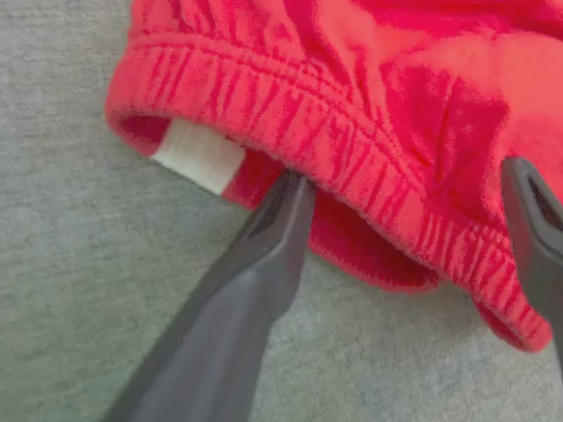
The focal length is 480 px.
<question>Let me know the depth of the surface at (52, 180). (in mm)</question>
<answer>The depth is 124 mm.</answer>
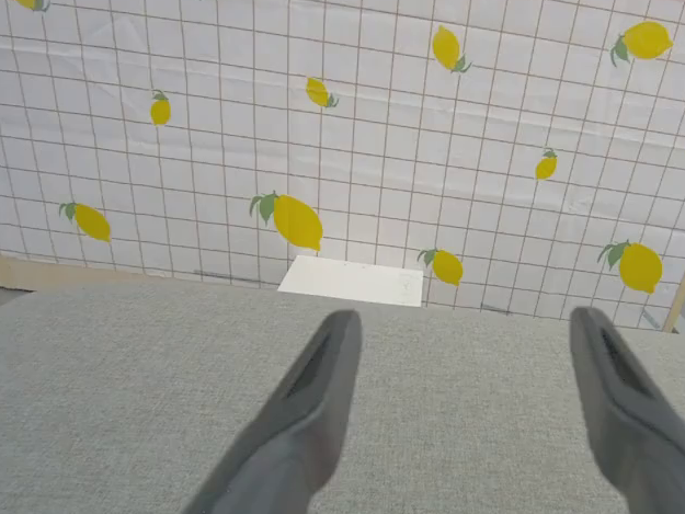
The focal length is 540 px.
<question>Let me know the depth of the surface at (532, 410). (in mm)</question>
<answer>The depth is 299 mm.</answer>
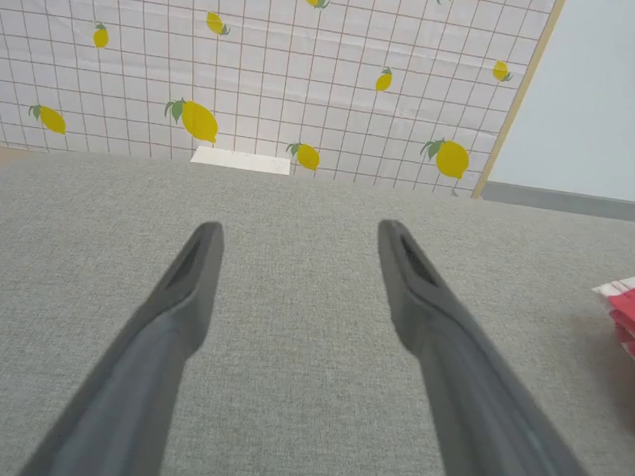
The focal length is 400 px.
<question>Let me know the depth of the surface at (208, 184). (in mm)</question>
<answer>The depth is 373 mm.</answer>
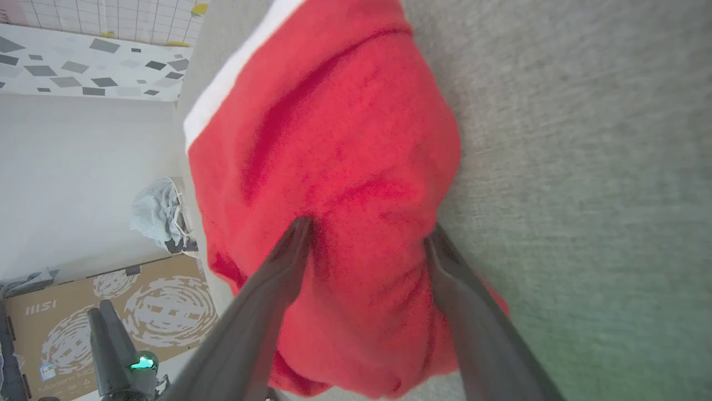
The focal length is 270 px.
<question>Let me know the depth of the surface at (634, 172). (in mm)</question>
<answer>The depth is 61 mm.</answer>
